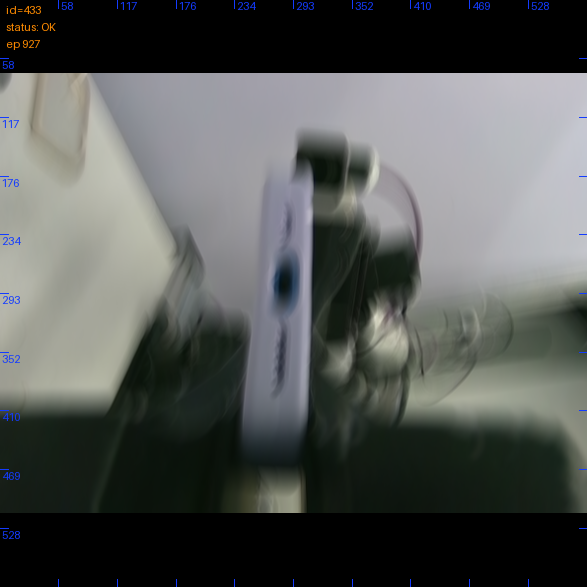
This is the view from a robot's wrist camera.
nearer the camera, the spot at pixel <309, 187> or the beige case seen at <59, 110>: the spot at pixel <309, 187>
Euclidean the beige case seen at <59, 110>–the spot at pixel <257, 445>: 57.0 cm
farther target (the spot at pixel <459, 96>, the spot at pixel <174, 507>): the spot at pixel <459, 96>
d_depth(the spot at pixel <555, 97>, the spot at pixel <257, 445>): 58.3 cm
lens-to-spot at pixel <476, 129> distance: 69.0 cm
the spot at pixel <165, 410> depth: 7.2 cm
